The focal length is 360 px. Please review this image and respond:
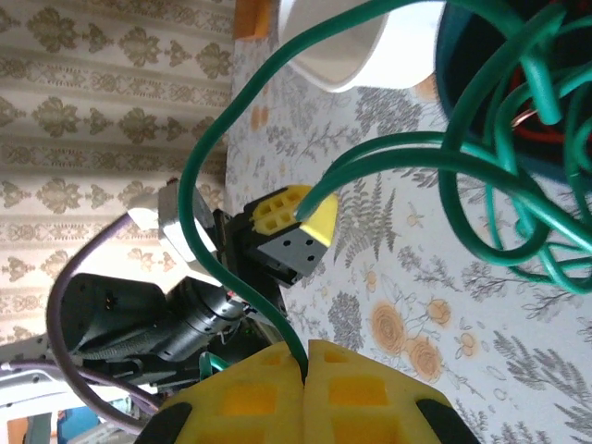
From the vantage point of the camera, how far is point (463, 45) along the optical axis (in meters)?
0.155

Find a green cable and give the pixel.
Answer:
(188, 189)

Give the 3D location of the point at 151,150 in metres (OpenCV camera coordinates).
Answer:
(-0.290, -0.141, 0.708)

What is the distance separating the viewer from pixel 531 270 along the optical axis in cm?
18.5

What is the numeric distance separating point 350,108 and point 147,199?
19.4 cm

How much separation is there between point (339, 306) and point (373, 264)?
6.9 cm

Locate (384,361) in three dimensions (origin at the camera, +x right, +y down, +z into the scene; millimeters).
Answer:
(69, 112, 290)

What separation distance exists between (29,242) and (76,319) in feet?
1.776

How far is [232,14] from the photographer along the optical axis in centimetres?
70.8

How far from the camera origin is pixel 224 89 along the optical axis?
0.738 metres

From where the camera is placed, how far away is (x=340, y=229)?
1.134 ft

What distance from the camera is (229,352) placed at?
1.682 ft

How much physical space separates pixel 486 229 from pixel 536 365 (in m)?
0.075

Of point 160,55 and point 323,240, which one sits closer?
point 323,240

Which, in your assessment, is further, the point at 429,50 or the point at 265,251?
the point at 265,251

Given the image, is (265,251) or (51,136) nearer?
(265,251)

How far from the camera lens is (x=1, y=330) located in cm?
66.3

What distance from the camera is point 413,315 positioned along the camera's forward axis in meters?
0.260
